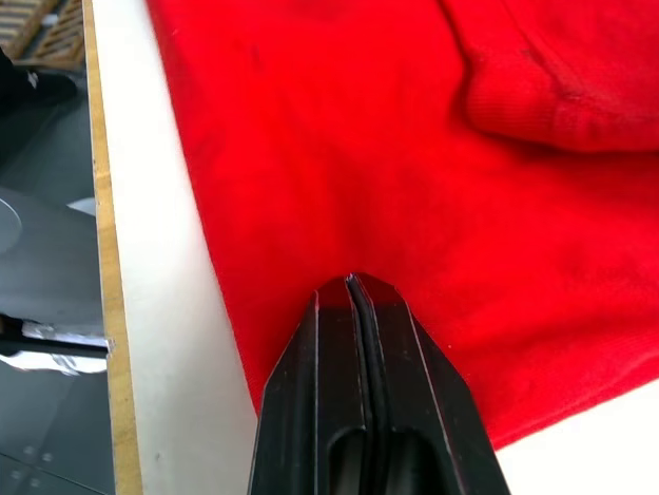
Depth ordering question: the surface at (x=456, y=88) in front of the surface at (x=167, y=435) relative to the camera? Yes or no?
No.
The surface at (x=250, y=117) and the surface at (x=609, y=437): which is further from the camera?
surface at (x=250, y=117)
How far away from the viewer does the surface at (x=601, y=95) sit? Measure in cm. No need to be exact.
11
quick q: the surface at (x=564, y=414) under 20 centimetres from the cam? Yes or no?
Yes.
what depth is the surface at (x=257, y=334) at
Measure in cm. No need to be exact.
10
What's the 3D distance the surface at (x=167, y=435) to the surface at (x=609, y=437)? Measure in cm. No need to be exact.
10
